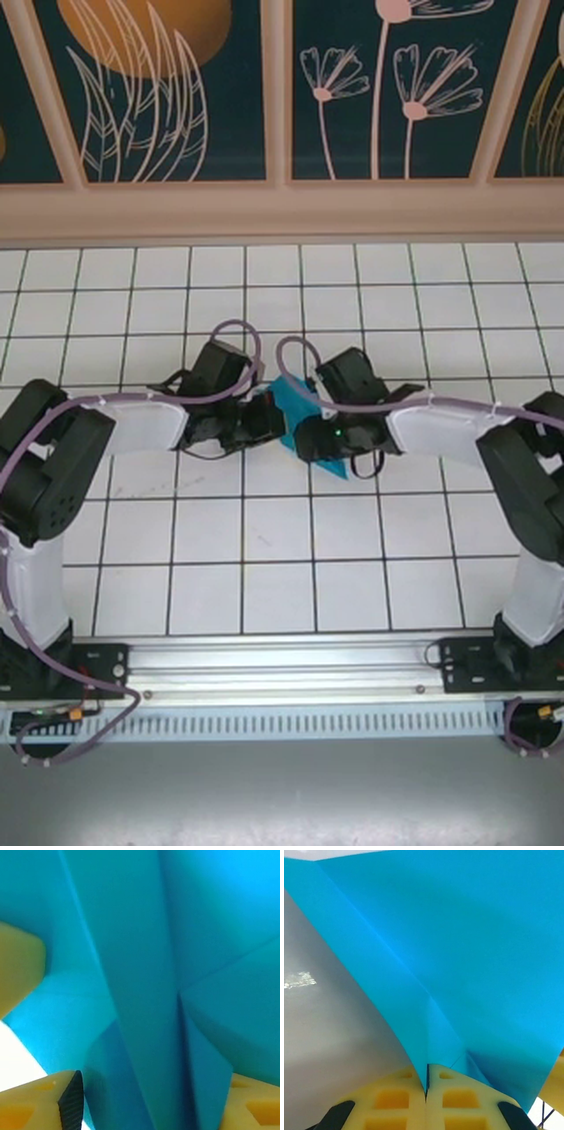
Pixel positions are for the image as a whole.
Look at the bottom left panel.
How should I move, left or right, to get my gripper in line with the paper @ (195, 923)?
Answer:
right
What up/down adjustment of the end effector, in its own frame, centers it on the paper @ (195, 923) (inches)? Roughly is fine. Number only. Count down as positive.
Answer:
-2
